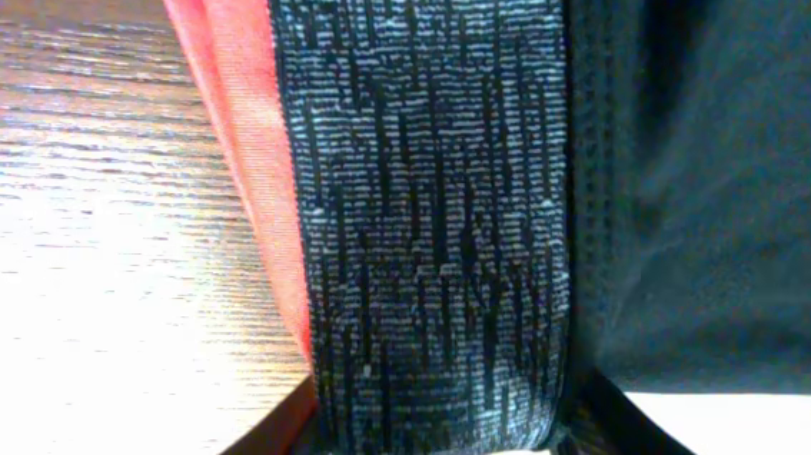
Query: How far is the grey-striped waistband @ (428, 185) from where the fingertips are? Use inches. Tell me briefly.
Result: About 1.8 inches straight-line.
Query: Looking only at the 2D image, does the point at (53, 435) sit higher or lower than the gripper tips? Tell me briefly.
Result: In the 2D image, the point at (53, 435) appears lower than the gripper tips.
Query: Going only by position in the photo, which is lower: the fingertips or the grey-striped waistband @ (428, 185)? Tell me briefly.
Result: The fingertips are lower in the photo.
